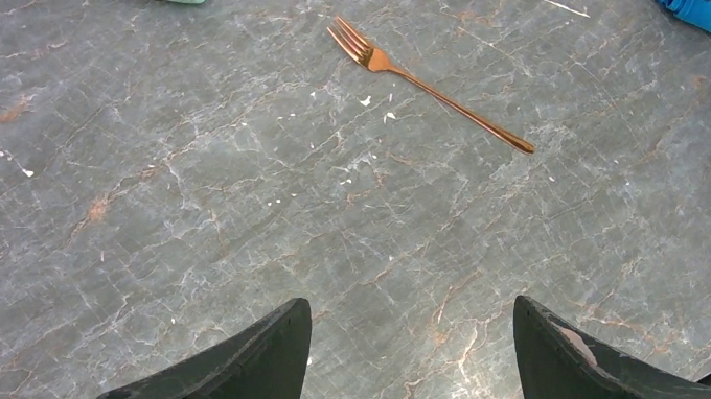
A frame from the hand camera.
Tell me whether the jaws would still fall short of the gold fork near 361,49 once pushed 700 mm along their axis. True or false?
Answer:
False
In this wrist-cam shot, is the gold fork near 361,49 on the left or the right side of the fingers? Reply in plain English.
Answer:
That's left.
